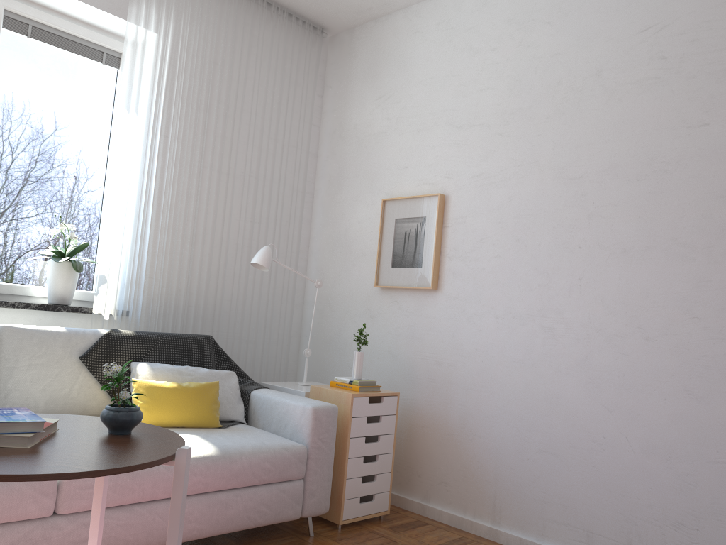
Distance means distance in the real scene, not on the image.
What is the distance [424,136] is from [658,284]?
61.8 inches

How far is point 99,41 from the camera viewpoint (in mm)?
3414

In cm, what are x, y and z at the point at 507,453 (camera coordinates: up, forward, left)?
(-82, 302, -70)

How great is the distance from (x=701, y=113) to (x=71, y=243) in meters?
3.06

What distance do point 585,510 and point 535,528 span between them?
0.89ft

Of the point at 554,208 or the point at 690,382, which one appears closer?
the point at 690,382

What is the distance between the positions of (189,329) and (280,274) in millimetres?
702

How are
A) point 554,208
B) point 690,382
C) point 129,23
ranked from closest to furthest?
point 690,382, point 554,208, point 129,23

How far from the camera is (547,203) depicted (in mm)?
3015

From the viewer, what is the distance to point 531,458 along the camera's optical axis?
294 centimetres

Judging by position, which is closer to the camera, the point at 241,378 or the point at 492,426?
the point at 492,426

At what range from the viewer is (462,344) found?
3.27 meters

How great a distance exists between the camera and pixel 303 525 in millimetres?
2989

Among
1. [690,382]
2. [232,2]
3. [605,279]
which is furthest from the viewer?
[232,2]

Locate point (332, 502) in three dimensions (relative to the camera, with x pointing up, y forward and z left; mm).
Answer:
(-1045, 2998, 147)

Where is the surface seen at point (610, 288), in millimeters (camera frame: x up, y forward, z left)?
(-22, 2759, -1085)

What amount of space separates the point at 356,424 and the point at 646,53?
213 cm

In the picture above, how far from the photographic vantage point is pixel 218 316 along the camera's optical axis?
11.9ft

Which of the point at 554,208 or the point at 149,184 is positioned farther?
the point at 149,184

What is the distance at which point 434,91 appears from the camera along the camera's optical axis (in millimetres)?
3593

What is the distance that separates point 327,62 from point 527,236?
2.06 m

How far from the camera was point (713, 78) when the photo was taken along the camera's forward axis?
2554mm

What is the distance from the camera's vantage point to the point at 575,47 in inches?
118
